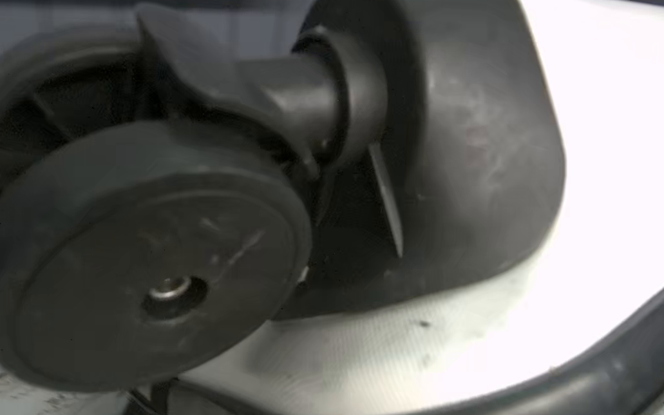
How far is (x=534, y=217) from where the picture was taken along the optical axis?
3.61 inches

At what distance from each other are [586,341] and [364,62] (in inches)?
2.76

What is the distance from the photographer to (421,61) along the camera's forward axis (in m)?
0.09

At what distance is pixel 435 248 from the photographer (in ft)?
0.29

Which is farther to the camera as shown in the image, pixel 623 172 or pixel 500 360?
pixel 623 172

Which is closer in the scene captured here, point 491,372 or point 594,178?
point 491,372

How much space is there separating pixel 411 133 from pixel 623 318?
5.9 cm

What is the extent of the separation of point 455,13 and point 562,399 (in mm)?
76

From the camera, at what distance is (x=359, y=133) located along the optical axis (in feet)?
0.31

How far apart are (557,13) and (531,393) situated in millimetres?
84

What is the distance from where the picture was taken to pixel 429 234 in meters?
0.09

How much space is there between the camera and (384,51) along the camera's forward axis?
0.10m

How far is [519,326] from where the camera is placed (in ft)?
0.28

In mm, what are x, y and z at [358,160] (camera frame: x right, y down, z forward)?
(6, -9, 99)

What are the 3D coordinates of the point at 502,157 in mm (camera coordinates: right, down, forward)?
(34, -9, 91)

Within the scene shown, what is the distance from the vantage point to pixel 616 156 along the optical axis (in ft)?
0.36

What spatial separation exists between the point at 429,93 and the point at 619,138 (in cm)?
5.7

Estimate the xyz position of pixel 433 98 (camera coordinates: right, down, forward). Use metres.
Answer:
(0.020, -0.019, 0.089)

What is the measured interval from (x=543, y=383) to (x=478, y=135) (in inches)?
1.86

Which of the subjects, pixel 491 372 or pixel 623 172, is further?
pixel 623 172

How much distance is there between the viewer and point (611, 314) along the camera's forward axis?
9.1 centimetres
